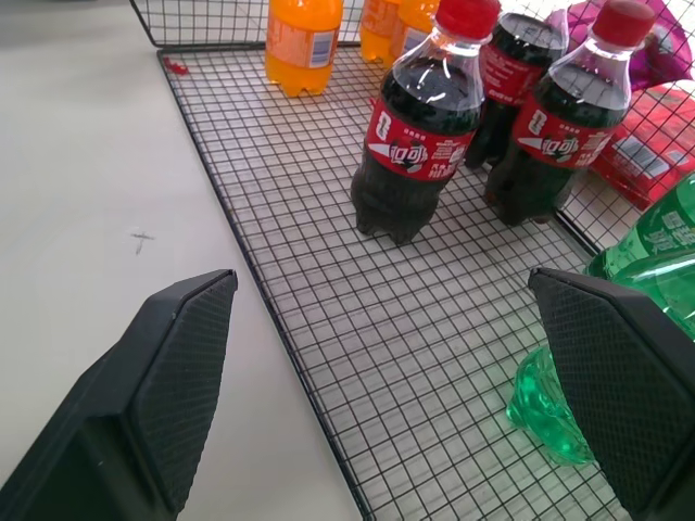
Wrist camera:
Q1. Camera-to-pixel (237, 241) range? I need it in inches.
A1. 11.1 in

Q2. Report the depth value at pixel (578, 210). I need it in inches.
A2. 14.9 in

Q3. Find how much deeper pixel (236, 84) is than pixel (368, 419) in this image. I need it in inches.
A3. 6.9 in

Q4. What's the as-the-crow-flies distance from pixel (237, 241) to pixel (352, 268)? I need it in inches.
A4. 3.1 in

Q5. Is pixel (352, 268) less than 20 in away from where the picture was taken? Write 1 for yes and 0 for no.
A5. 1

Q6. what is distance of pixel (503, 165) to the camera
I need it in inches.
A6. 12.5 in

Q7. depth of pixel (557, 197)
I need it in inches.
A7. 12.8 in

